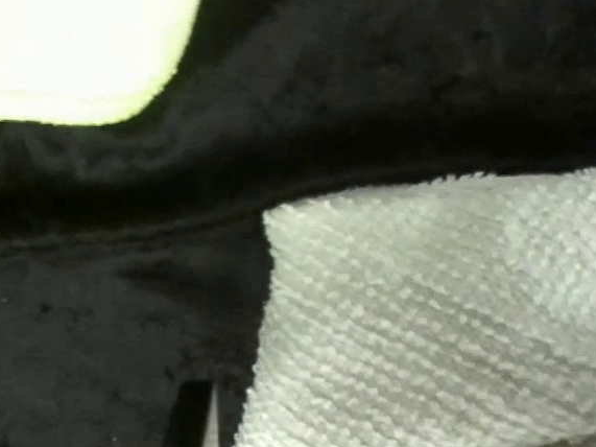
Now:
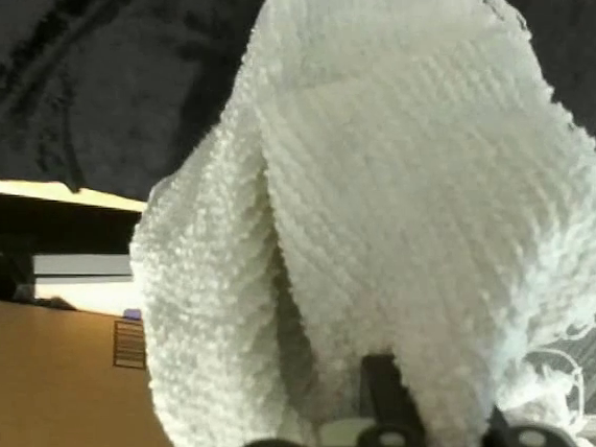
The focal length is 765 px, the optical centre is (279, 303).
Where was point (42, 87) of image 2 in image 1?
out of view
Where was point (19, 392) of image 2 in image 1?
out of view
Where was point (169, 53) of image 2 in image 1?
out of view
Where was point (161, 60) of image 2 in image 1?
out of view
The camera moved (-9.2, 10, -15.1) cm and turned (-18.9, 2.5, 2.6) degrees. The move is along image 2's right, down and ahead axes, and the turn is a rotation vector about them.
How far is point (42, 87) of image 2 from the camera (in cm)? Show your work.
In image 1: out of view, so can't triangulate
Estimated depth ~ 39.5 cm
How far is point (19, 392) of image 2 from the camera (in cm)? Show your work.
In image 1: out of view, so can't triangulate
Estimated depth ~ 79.8 cm
